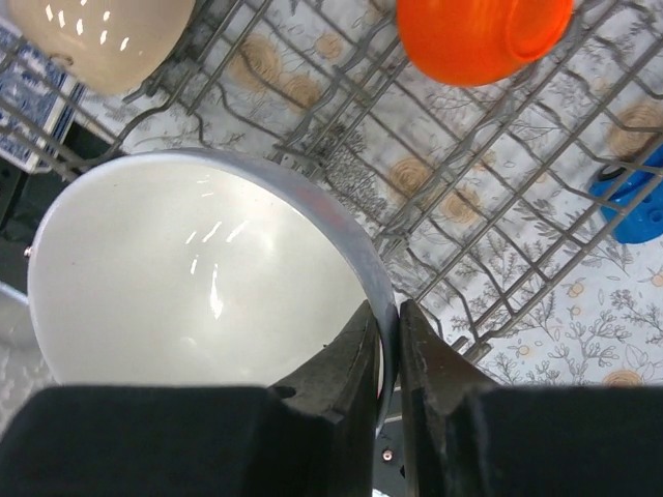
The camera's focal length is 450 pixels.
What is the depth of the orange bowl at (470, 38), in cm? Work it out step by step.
Actual size ≈ 8.7 cm
Edges: (403, 42), (555, 42)
Apparent size = 555 − 403 = 152 px
Depth = focal length × actual size / apparent size = 450 × 8.7 / 152 = 25.8 cm
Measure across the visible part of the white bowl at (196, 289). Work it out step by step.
Actual size ≈ 10.8 cm
Edges: (29, 268), (382, 268)
Apparent size = 382 − 29 = 353 px
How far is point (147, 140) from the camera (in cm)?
34.6
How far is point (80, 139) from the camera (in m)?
0.35
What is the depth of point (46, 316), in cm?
14.2
